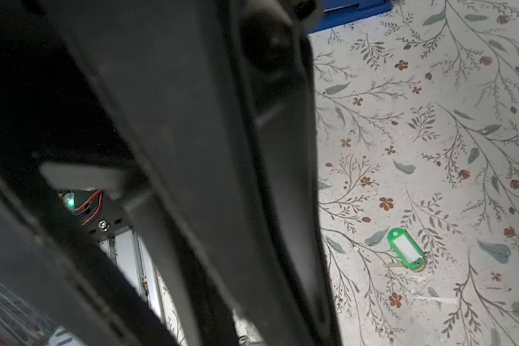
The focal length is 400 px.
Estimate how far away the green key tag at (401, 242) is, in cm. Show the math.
Physical size ≈ 5.1 cm
Opposite edges: (391, 228), (421, 269)
Apparent size = √((421 − 391)² + (269 − 228)²) = 51 px
Distance = focal length × physical size ÷ apparent size = 400 × 5.1 ÷ 51 = 40.0 cm
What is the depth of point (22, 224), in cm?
6.0
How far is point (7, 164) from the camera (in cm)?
6.1
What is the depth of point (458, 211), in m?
0.436
